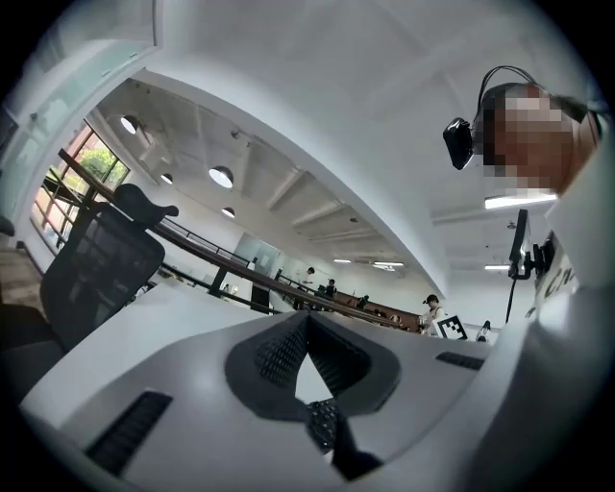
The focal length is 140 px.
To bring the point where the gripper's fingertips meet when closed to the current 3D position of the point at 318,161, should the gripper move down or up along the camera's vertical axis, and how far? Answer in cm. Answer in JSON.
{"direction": "up", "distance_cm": 79.4}

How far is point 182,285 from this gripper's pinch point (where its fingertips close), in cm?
93.7

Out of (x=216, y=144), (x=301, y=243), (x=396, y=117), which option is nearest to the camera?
(x=396, y=117)

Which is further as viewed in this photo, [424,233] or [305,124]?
[424,233]

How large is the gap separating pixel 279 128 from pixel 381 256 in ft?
18.003

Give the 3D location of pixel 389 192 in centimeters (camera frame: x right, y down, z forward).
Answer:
(119.8, -70.6, 187.1)

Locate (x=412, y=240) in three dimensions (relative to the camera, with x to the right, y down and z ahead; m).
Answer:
(1.789, -0.015, 2.133)

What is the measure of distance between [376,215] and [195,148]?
5353 millimetres

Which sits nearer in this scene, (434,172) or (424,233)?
(434,172)

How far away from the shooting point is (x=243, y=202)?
5822 millimetres

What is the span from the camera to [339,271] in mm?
7156

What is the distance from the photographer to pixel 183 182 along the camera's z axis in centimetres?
450.2

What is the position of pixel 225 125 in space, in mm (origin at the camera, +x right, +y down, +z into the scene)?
(-1904, -2737, 2609)

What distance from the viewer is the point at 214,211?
5.417 m

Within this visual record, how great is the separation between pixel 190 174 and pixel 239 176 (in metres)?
2.353

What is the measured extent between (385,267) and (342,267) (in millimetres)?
2525

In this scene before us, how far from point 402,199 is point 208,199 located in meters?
6.361

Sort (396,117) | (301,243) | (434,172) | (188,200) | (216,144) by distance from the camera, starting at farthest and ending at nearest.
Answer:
(301,243) → (188,200) → (216,144) → (434,172) → (396,117)

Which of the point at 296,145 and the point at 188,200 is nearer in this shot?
the point at 296,145

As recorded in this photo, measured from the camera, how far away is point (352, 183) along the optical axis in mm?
1455

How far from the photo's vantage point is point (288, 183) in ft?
13.507

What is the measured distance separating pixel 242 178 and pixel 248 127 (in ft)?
13.624

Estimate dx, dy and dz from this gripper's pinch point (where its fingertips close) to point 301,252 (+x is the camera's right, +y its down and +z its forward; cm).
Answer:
(-26.7, 47.8, 710.0)

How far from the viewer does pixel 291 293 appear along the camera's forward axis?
3.875ft

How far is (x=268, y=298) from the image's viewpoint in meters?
5.945

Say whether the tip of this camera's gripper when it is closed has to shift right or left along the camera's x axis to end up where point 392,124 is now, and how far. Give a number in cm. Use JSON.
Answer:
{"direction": "right", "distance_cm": 131.7}

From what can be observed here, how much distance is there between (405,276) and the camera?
16.488 ft
